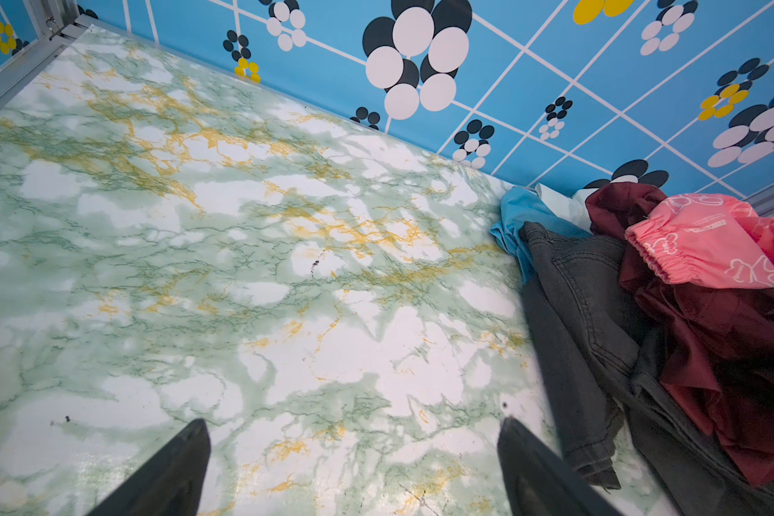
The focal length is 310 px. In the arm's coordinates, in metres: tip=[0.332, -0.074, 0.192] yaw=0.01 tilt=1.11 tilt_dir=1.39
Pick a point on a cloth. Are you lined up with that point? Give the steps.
Cloth: at (714, 344)
Going straight down, the gripper lands at: (258, 470)
Gap right in the image ≈ 0.416 m
Gap up in the image ≈ 0.096 m
Image right, in the arm's axes = (cos(yaw), sin(yaw)) = (cos(0.01), sin(0.01)) = (1.000, 0.010)
Image up, in the arm's axes = (-sin(yaw), cos(yaw)) = (-0.010, 1.000)
Move = gap right · image right + gap up · image up = 0.416 · (1.000, 0.010) + 0.096 · (-0.010, 1.000) = (0.415, 0.100) m
Target = tip + move = (0.332, -0.074) + (0.415, 0.100) = (0.747, 0.026) m
Distance to move = √(0.415² + 0.100²) = 0.427 m
Lined up (within 0.02 m)? 0.427 ≥ 0.02, so no
